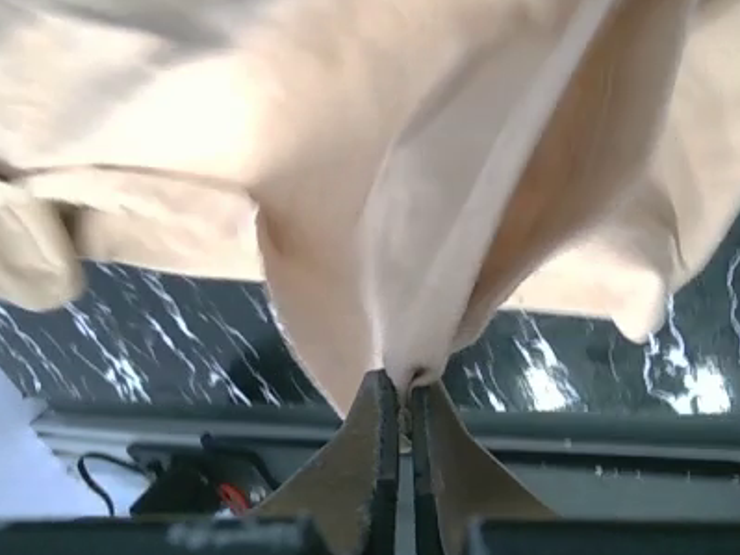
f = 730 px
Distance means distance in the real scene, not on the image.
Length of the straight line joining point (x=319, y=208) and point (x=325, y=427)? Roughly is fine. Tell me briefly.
Approximately 22 centimeters.
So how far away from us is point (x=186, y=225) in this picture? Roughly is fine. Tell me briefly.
Roughly 43 centimeters.
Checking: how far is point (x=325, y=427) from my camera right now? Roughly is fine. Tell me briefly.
About 52 centimeters from the camera.
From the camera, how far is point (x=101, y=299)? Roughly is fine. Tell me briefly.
Roughly 59 centimeters from the viewpoint.
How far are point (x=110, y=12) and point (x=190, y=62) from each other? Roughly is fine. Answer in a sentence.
It comes to 6 centimeters.
